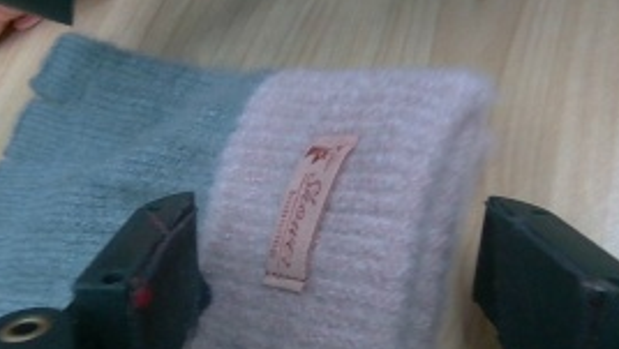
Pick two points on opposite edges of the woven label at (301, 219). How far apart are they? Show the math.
Real span ~ 3.9 cm
Edge pixels: (277, 286), (331, 138)
Apparent span = sqrt((331 - 277)**2 + (286 - 138)**2) = 158 px
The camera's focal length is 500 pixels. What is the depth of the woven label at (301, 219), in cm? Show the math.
Distance from the camera = focal length * real span / apparent span = 500 * 3.9 / 158 = 12.3 cm
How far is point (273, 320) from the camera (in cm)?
11.0
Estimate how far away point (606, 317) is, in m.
0.063
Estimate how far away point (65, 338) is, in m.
0.064
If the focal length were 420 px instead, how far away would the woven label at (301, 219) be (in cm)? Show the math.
Distance from the camera = focal length * real span / apparent span = 420 * 3.9 / 158 = 10.4 cm
